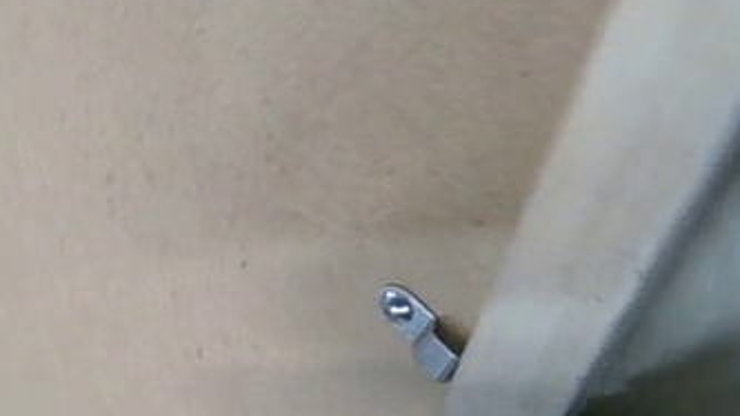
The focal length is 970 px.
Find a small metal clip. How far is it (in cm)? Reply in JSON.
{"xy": [412, 317], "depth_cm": 15.3}
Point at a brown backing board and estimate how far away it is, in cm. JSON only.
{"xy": [52, 81], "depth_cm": 18.1}
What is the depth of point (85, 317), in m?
0.22
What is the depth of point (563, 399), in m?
0.14
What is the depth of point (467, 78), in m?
0.12
